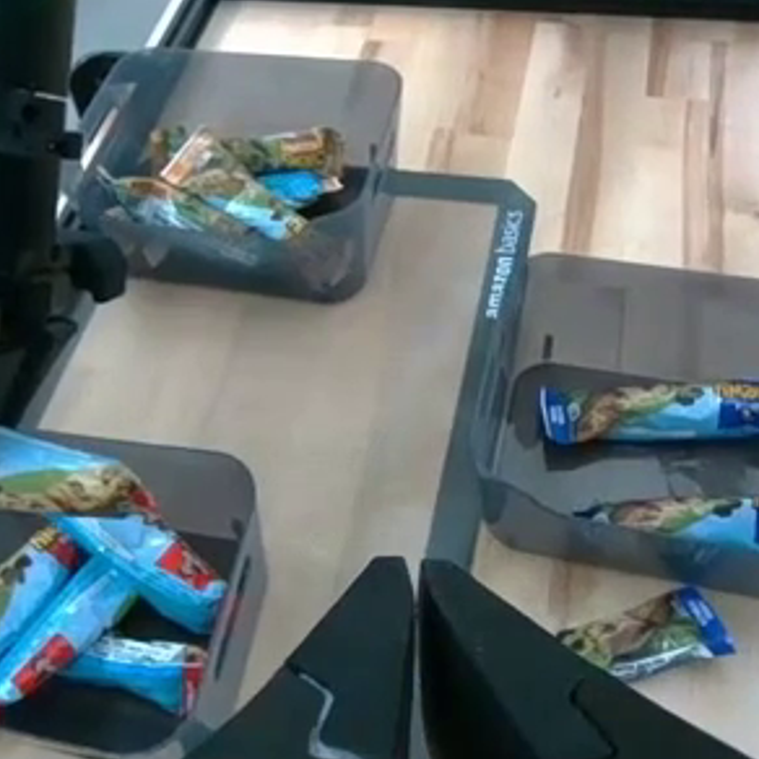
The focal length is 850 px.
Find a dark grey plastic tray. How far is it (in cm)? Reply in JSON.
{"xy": [625, 323], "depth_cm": 45.3}
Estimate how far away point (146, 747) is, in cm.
38.9
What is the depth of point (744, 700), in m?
0.385
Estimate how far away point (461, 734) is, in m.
0.080
